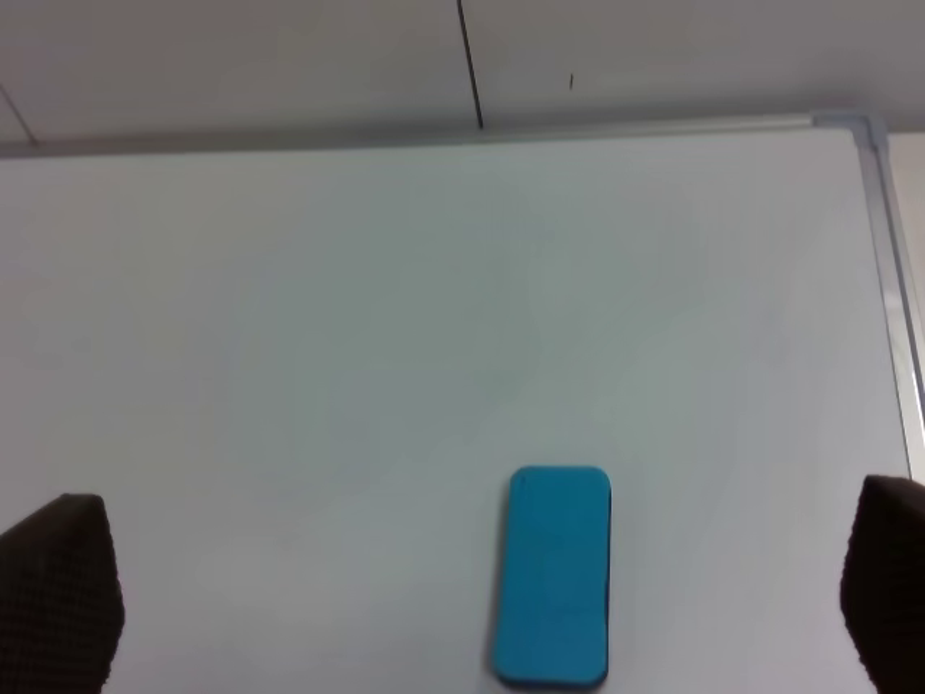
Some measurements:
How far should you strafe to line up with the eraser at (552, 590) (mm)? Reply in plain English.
The lateral shift required before the jaws line up with the eraser at (552, 590) is 42 millimetres right.

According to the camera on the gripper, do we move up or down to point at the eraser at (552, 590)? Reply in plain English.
For the fingers to point right at the eraser at (552, 590), the wrist-cam view says move down.

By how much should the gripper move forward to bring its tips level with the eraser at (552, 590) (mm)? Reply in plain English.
Depth-wise, along the approach, the eraser at (552, 590) lies in front of the fingers by 248 millimetres.

